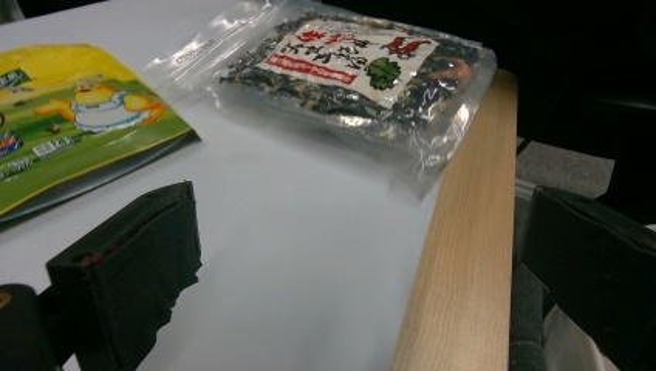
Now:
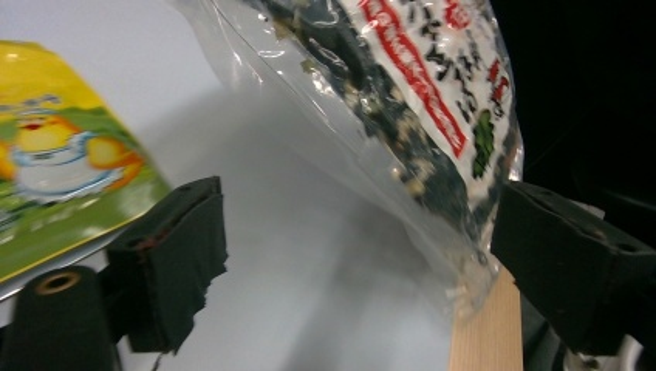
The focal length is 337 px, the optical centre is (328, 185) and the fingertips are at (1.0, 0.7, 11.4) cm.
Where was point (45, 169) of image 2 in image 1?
[94, 113]
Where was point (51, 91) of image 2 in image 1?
[98, 71]
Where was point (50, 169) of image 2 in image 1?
[97, 113]
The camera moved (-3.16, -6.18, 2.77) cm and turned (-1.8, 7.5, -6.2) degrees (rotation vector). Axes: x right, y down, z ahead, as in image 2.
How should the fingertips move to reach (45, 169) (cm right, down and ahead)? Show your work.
In image 1: (94, 113)
Lens distortion: small
With the camera's turn undone = (94, 113) rotated by (1.8, -7.5, 6.2) degrees = (30, 63)
Shift in y = 63 - 169 = -106 px
Pixels from centre = 63 - 185 = -122 px
Depth = (focal length · move down - pixels from centre · move ahead) / shift = (337 · (-6.18) - (-122) · 2.77) / (-106) = (-2082.66 - (-337.94)) / (-106) = -1744.72 / (-106) = 16.5 cm
Right of the camera = (x - centre x) · depth / focal length = (45 - 328) · 16.5 / 337 = -13.9 cm
Down from the camera = (y - centre y) · depth / focal length = (169 - 185) · 16.5 / 337 = -0.8 cm
Offset = (right, down, depth) - fingertips = (-13.9, -0.8, 16.5) - (1.0, 0.7, 11.4) = (-14.9, -1.5, 5.1) cm
Between the fingers? no
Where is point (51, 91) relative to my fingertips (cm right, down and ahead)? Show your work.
In image 1: (98, 71)
Lens distortion: small
With the camera's turn undone = (98, 71) rotated by (1.8, -7.5, 6.2) degrees = (40, 16)
Shift in y = 16 - 91 = -75 px
Pixels from centre = 16 - 185 = -169 px
Depth = (focal length · move down - pixels from centre · move ahead) / shift = (337 · (-6.18) - (-169) · 2.77) / (-75) = (-2082.66 - (-468.13)) / (-75) = -1614.53 / (-75) = 21.5 cm
Right of the camera ≈ -17.9 cm
Down from the camera ≈ -6.1 cm
Offset = (right, down, depth) - fingertips = (-17.9, -6.1, 21.5) - (1.0, 0.7, 11.4) = (-18.9, -6.8, 10.1) cm
Between the fingers? no
